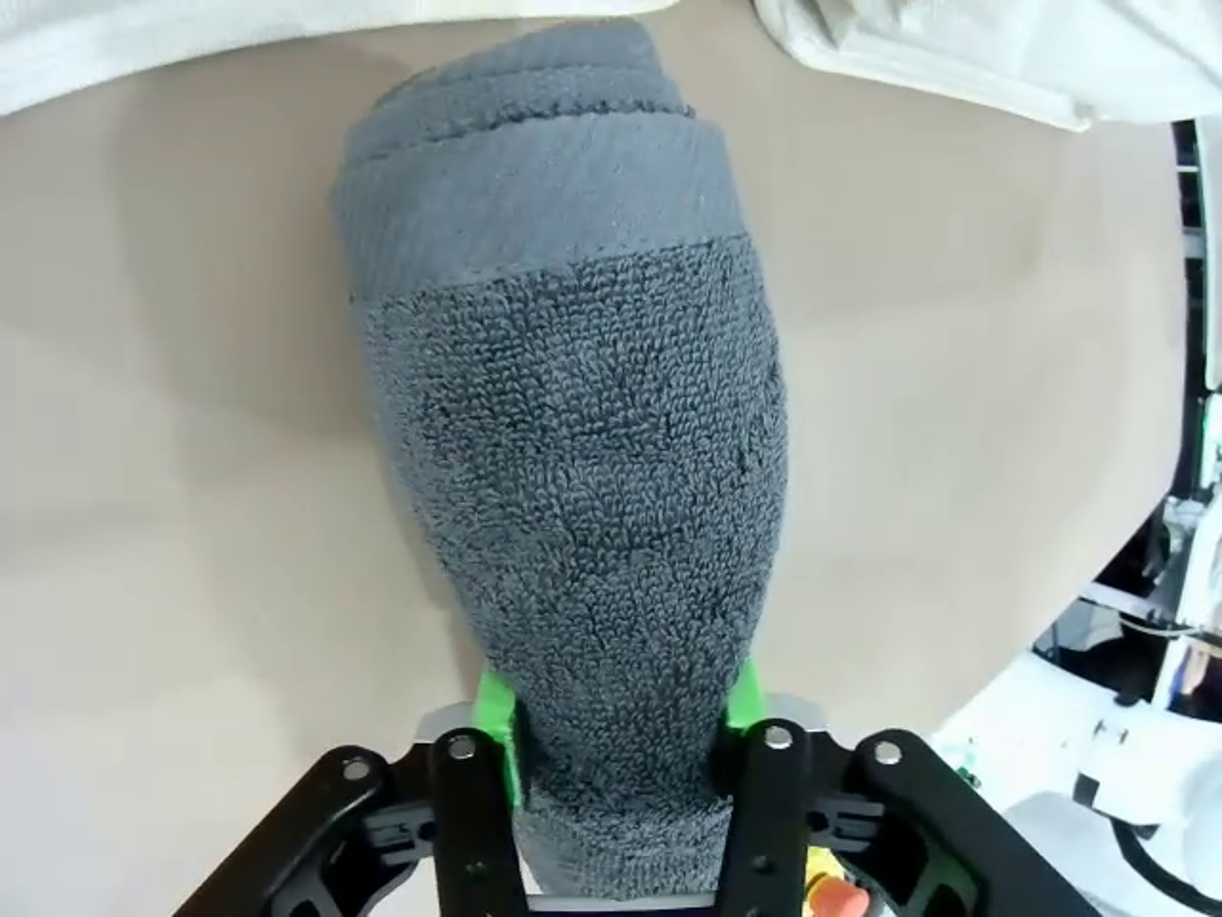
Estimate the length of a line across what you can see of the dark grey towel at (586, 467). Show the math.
True size: about 6.6 cm
Edge pixels: (415, 509), (786, 420)
Size in pixels = sqrt((786 - 415)^2 + (509 - 420)^2) = 382 px
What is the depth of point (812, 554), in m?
0.241
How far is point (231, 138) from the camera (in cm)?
12.5
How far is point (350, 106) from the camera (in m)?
0.137
